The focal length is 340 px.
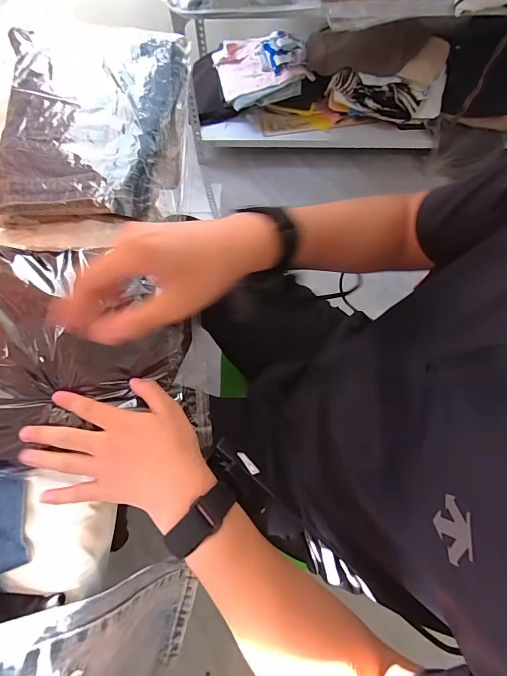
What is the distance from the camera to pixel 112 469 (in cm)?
33.1

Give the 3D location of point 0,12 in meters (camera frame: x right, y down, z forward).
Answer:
(-0.408, -0.527, 0.486)

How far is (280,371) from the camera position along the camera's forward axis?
552 mm

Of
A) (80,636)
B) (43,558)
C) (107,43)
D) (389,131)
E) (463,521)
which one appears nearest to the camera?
(463,521)

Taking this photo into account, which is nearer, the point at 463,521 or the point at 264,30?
the point at 463,521

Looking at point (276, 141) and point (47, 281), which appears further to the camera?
point (276, 141)

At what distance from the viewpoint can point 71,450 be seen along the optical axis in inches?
13.30

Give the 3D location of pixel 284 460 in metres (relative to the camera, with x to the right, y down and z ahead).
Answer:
(0.042, 0.166, 0.511)

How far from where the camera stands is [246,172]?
126.9 centimetres

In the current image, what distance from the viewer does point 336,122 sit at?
4.221 ft

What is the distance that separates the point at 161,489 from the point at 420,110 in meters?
1.43

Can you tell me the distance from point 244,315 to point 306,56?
1.27m

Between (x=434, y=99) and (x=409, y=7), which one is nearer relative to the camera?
(x=409, y=7)

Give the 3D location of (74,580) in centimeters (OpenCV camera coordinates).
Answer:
(-17.4, 22.9, 36.0)

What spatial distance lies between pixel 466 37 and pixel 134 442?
5.551 ft

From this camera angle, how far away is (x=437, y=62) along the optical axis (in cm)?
107.2

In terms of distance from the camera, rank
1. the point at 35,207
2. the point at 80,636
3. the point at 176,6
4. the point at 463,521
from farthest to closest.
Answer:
the point at 176,6
the point at 35,207
the point at 80,636
the point at 463,521

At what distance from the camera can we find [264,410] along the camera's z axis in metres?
0.53

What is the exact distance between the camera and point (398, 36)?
95.7cm

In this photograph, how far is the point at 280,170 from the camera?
1287mm

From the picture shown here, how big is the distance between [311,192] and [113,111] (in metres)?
1.03

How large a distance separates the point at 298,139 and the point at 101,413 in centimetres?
127.2

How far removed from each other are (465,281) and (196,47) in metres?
1.53
